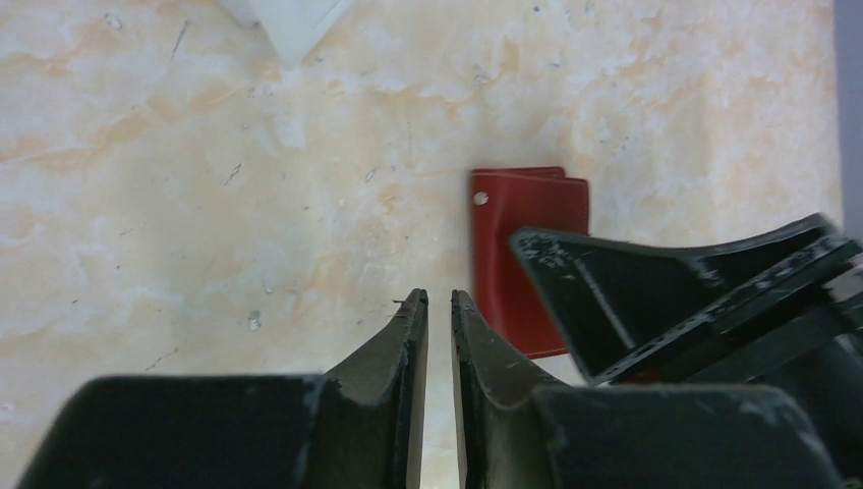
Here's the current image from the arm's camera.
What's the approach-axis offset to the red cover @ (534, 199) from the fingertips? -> That'd be 95 mm.
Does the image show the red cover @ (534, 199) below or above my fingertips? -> The red cover @ (534, 199) appears above the fingertips in the image.
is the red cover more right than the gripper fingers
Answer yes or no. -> yes
